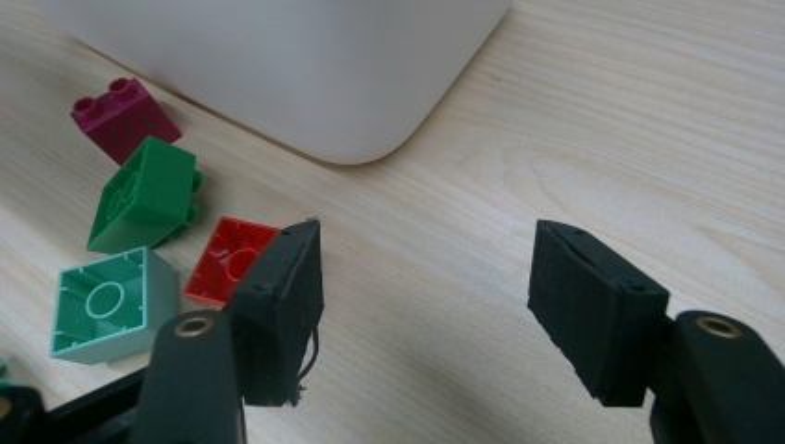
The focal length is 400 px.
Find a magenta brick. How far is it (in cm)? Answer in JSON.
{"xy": [119, 117], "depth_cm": 17.5}
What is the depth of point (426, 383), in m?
0.139
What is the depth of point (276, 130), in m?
0.175
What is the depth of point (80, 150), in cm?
20.2
